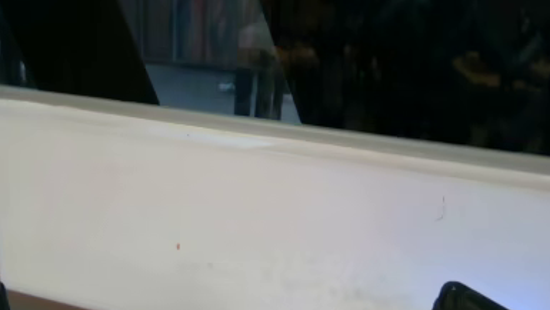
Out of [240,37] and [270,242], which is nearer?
[240,37]

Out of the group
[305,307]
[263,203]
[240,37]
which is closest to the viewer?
[240,37]

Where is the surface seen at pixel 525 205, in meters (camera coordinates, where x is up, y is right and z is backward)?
(-0.062, 0.308, -0.619)

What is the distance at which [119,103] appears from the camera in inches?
26.70

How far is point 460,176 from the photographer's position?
618 millimetres

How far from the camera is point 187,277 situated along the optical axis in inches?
29.12

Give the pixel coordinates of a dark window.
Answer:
(357, 0)

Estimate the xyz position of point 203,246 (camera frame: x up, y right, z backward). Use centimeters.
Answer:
(-14.1, -11.2, -71.4)

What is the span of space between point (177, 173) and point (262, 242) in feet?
0.527

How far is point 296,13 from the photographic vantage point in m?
0.601

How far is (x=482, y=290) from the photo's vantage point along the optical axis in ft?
2.203

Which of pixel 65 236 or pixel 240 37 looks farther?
pixel 65 236

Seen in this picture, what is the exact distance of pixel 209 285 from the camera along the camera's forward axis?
73.8cm

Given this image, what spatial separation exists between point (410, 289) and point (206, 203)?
0.315 m

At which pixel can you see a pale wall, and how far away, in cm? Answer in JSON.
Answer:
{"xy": [300, 245], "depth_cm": 68.7}

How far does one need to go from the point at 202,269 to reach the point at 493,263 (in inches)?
16.18

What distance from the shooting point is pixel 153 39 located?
641 mm

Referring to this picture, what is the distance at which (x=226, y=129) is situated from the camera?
652mm

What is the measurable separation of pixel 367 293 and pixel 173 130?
36.7cm
